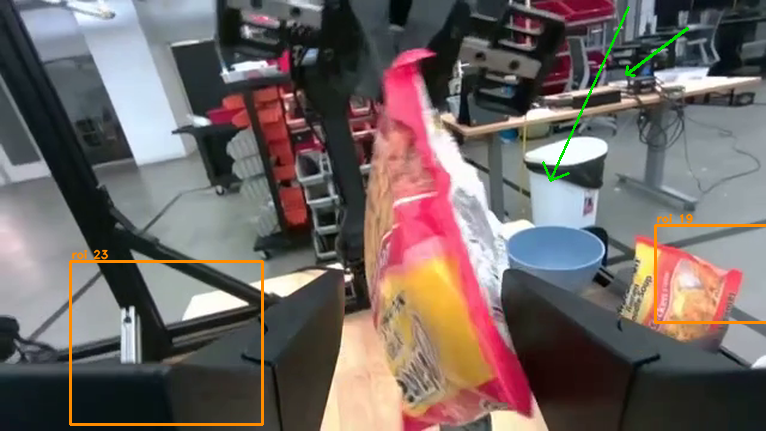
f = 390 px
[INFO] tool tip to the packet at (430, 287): 1 cm
